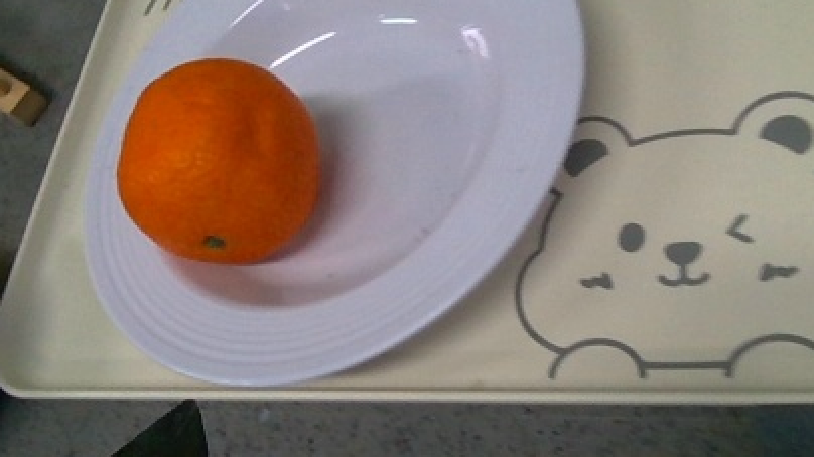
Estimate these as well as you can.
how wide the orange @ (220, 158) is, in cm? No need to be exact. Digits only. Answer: 7
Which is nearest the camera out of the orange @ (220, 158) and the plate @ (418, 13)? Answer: orange
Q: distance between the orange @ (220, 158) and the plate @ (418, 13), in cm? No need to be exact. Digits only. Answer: 13
